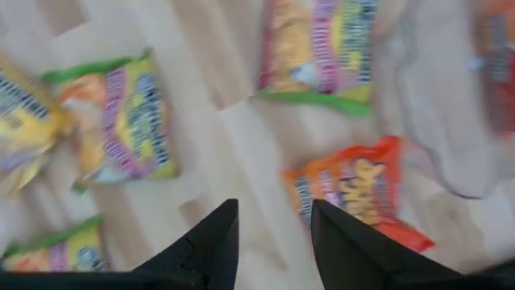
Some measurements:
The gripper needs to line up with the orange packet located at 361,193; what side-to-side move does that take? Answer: right: 9.9cm
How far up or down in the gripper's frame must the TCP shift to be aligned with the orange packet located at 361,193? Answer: down: 7.7cm
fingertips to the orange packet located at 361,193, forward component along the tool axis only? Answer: approx. 16.9cm
